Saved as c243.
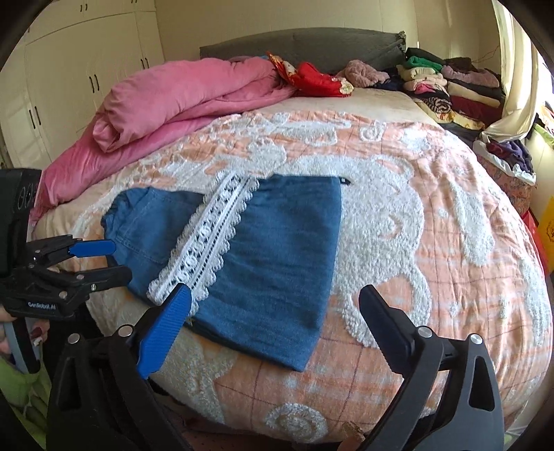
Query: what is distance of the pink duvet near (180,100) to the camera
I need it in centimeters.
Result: 53.2 cm.
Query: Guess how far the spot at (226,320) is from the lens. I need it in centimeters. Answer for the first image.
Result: 18.2 cm.
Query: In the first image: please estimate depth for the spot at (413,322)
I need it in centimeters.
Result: 15.5 cm.
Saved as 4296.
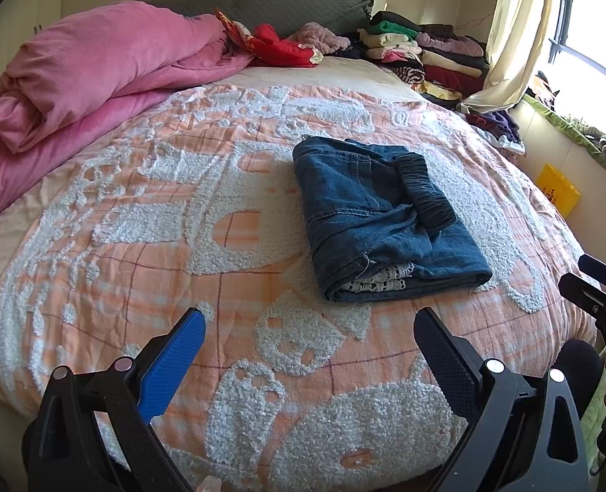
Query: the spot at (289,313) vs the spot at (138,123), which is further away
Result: The spot at (138,123).
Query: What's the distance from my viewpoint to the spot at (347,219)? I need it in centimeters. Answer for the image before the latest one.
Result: 25.3 cm.
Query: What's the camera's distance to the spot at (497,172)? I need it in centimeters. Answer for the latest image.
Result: 39.1 cm.
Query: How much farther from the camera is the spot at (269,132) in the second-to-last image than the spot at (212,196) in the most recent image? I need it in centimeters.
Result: 26.5 cm.
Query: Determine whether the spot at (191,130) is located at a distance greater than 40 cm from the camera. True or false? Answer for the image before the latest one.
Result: True.
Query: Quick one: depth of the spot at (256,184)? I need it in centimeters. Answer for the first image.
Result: 27.9 cm.
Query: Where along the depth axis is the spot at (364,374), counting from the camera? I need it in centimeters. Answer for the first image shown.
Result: 13.8 cm.
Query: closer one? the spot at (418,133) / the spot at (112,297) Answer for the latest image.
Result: The spot at (112,297).
